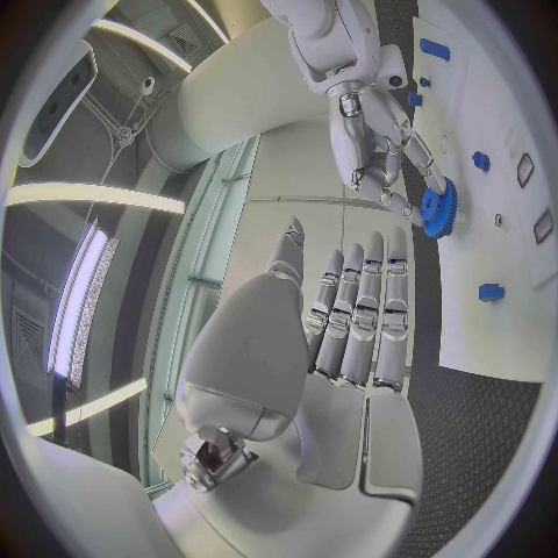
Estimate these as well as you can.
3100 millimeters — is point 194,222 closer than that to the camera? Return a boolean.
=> True
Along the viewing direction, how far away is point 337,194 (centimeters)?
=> 119.2 centimeters.
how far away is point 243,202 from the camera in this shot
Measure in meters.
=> 1.687 meters.
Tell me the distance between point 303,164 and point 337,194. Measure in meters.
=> 0.477 meters.
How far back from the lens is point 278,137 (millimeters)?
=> 1655 millimeters.
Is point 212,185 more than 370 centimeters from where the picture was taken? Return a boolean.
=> False
